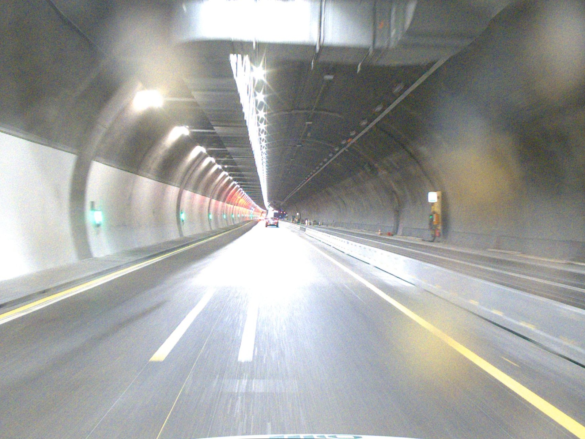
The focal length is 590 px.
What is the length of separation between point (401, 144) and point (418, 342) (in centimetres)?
3124

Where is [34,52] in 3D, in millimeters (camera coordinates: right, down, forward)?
(-5209, -3202, 11823)

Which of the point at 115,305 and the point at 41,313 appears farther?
the point at 115,305

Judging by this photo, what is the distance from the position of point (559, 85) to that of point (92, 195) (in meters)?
15.3

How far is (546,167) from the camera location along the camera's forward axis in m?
22.6

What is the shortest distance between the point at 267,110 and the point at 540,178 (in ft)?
58.1

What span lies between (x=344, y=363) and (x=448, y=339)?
1.98m

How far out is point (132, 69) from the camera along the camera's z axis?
55.3ft

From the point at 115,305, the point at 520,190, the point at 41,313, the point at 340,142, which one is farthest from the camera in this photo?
the point at 340,142

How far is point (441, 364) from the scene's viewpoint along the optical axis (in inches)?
246

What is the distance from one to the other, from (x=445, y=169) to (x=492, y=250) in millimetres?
7406

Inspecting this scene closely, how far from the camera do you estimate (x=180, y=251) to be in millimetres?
24635

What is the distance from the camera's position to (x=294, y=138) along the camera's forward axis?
52.4 m

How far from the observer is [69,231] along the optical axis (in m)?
17.0

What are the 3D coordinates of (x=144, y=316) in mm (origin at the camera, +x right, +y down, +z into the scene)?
(-2260, 1413, 9020)

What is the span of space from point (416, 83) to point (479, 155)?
5.12m

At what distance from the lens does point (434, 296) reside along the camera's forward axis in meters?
11.7

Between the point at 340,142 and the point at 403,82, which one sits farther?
the point at 340,142

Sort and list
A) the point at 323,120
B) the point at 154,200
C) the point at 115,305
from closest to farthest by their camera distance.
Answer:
1. the point at 115,305
2. the point at 154,200
3. the point at 323,120

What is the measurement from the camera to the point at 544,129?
835 inches

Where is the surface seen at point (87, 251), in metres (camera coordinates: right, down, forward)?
(-6.37, 0.96, 18.31)

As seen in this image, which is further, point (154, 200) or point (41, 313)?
point (154, 200)

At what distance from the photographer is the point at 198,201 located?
48275mm
